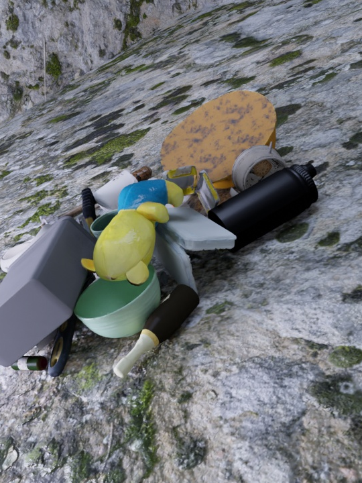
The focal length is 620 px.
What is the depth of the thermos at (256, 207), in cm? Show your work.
Opposite edges: (216, 223), (314, 167)
Real size across the line of sight ≈ 20.0 cm
Apparent size = √((314 - 216)² + (223 - 167)²) = 113 px
Depth = focal length · real size / apparent size = 620 · 20.0 / 113 = 109.7 cm
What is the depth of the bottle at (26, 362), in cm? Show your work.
Opposite edges: (10, 365), (47, 365)
Real size across the line of sight ≈ 6.3 cm
Apparent size = 47 - 10 = 37 px
Depth = focal length · real size / apparent size = 620 · 6.3 / 37 = 105.6 cm
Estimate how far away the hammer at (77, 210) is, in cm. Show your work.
Opposite edges: (59, 216), (149, 167)
Real size across the line of sight ≈ 26.1 cm
Apparent size = √((149 - 59)² + (216 - 167)²) = 102 px
Depth = focal length · real size / apparent size = 620 · 26.1 / 102 = 158.6 cm
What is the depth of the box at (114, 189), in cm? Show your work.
Opposite edges: (99, 205), (150, 168)
Real size across the line of sight ≈ 15.1 cm
Apparent size = √((150 - 99)² + (205 - 168)²) = 63 px
Depth = focal length · real size / apparent size = 620 · 15.1 / 63 = 148.6 cm
